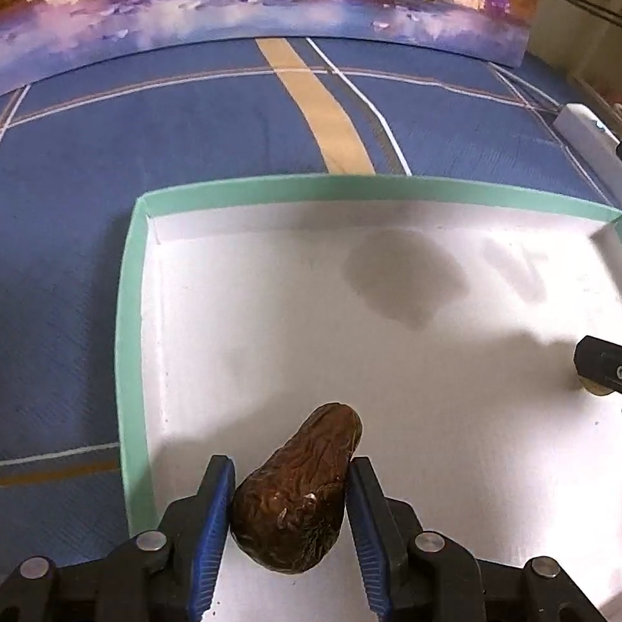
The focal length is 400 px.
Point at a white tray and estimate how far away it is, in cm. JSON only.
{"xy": [434, 305], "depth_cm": 16.4}
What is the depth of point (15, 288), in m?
0.149
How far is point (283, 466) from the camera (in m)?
0.108
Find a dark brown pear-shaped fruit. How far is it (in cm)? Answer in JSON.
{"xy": [287, 509], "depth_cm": 9.8}
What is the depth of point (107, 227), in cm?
16.2
